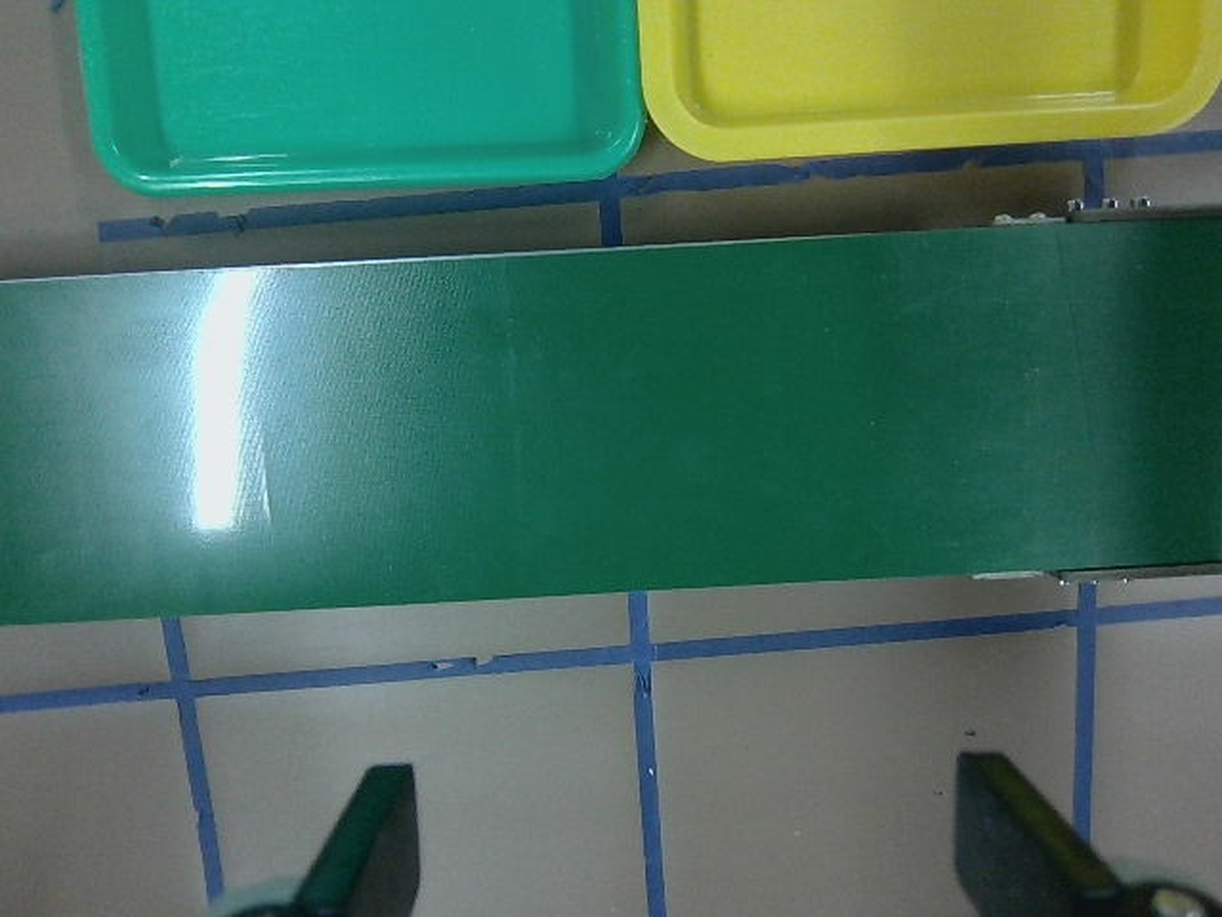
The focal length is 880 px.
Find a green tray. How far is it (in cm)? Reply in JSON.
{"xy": [218, 94], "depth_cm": 41.7}
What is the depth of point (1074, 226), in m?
0.365
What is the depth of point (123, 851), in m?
0.490
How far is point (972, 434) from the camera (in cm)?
37.9
